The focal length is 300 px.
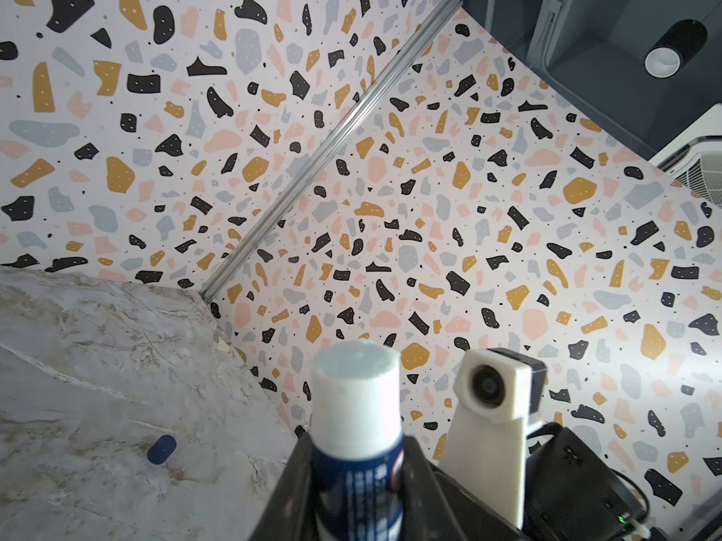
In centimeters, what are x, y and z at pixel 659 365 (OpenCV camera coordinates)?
(57.7, 17.1, 57.3)

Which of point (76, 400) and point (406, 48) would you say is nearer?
point (76, 400)

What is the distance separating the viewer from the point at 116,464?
0.360m

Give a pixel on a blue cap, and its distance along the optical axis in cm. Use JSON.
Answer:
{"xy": [161, 449], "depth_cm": 39.6}

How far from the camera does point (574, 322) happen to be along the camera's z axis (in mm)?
627

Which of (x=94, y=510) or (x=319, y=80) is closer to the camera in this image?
(x=94, y=510)

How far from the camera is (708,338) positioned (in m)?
0.563

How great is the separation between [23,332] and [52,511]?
8.94 inches

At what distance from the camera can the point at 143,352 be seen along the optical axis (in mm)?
514

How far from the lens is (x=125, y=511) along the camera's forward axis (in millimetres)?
334

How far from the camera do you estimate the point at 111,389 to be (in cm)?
42.5

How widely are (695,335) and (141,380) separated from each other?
991 mm

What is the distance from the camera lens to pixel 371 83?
763mm

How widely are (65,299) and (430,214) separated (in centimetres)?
70.3

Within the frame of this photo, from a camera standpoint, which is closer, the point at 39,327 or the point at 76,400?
the point at 76,400

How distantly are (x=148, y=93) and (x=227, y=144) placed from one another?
0.152m

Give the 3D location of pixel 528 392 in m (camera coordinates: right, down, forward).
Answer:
(0.088, 0.060, 0.156)

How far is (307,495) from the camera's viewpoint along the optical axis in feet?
0.225
